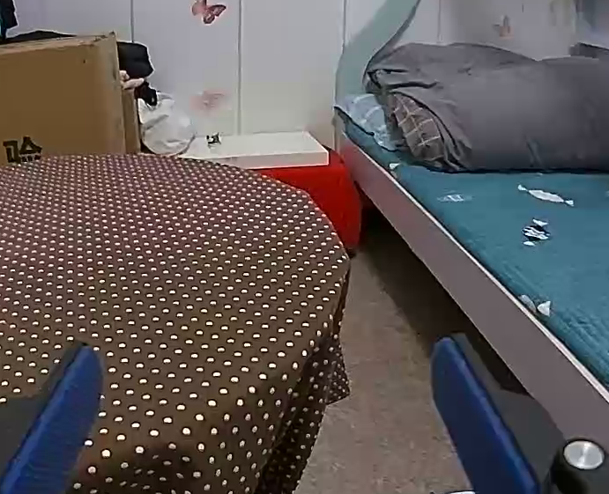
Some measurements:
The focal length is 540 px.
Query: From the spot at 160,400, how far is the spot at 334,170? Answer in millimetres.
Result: ~1565 millimetres.
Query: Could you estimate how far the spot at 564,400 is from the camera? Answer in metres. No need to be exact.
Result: ~0.80 metres.
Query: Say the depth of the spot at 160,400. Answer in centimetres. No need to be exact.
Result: ~28 centimetres.
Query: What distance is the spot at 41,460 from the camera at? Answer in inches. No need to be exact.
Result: ~3 inches.
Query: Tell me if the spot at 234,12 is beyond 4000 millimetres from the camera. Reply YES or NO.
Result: NO.
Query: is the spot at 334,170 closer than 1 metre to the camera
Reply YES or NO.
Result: NO.
